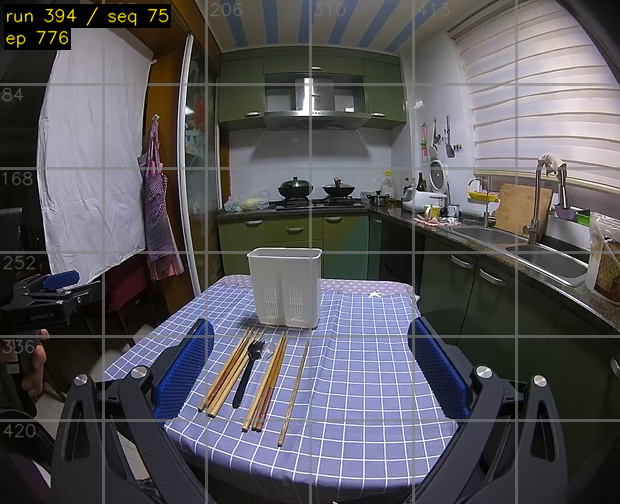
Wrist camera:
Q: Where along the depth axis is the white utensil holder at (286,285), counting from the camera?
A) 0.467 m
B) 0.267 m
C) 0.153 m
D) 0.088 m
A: A) 0.467 m
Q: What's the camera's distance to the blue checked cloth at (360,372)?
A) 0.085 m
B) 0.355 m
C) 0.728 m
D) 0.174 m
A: B) 0.355 m
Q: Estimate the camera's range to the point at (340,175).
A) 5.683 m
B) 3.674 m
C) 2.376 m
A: C) 2.376 m
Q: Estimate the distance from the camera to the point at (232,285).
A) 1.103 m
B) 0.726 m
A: B) 0.726 m
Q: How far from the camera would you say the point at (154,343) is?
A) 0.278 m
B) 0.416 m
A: B) 0.416 m
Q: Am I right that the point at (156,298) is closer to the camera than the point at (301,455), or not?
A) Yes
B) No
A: B) No
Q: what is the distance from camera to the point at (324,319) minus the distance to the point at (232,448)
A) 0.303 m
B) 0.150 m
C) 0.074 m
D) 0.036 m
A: A) 0.303 m
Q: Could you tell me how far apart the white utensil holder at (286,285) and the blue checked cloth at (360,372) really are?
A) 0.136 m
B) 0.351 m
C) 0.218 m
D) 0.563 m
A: C) 0.218 m
